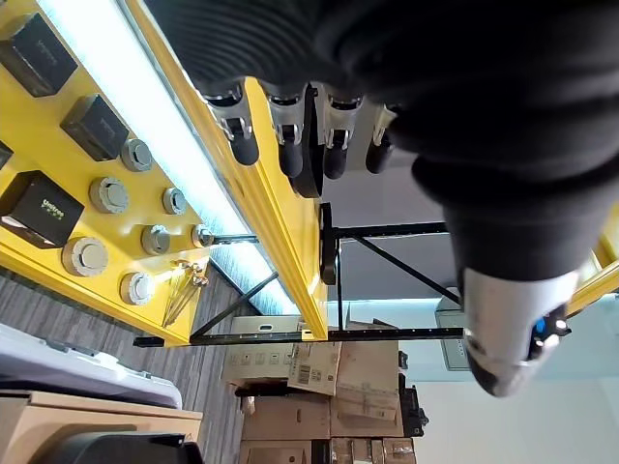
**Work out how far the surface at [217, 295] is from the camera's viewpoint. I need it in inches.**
Around 65 inches.

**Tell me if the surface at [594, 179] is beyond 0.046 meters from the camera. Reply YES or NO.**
YES

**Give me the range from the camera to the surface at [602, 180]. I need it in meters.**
About 0.08 meters.

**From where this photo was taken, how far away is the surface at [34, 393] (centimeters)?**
Around 28 centimeters.

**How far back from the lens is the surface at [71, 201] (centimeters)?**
62 centimeters or so.

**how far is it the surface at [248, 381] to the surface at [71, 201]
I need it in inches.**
Straight line: 55 inches.

